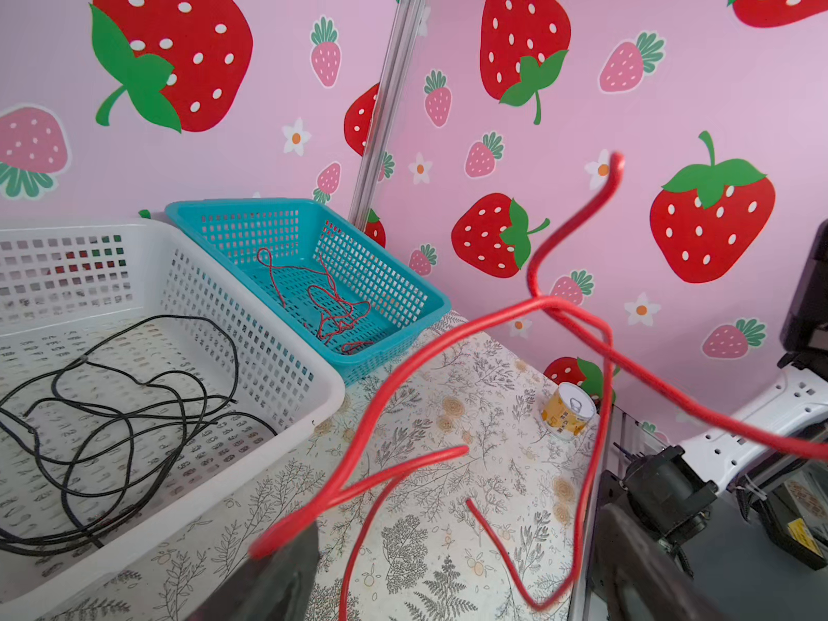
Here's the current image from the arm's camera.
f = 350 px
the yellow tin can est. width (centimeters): 9
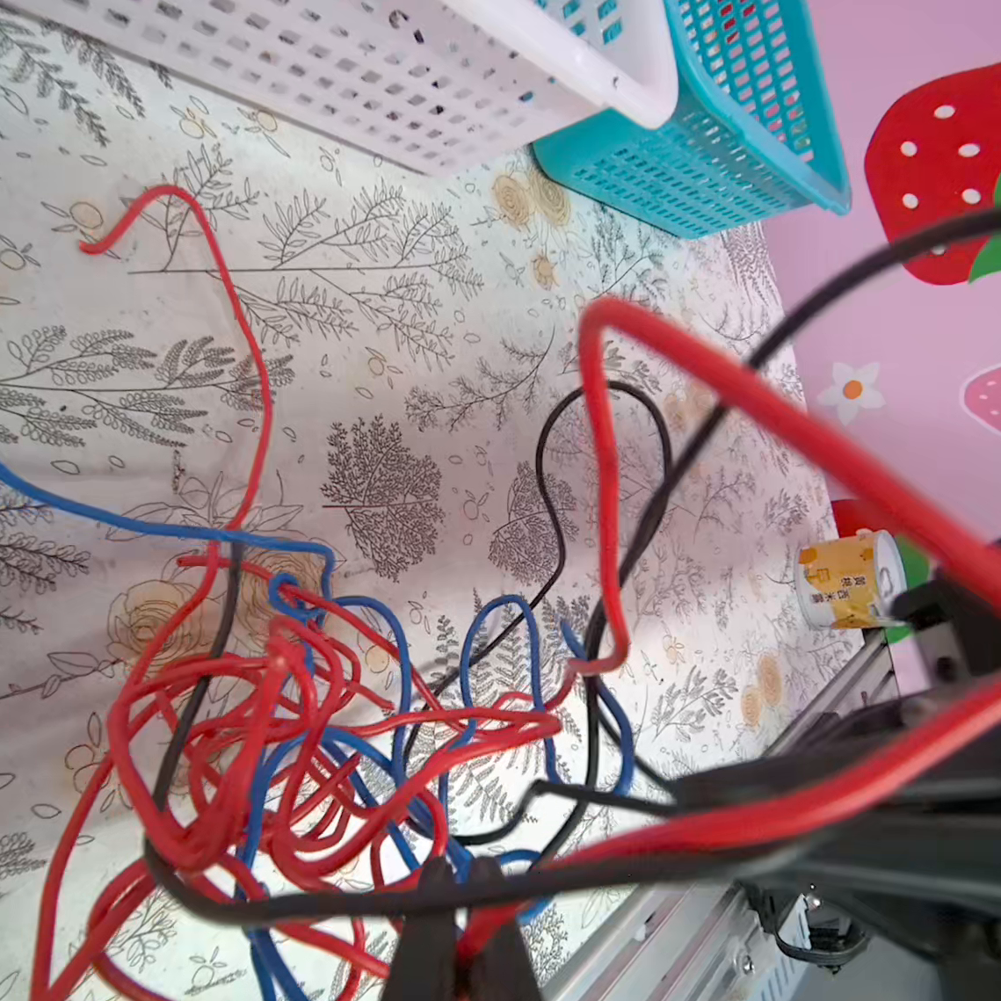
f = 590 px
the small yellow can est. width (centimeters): 9
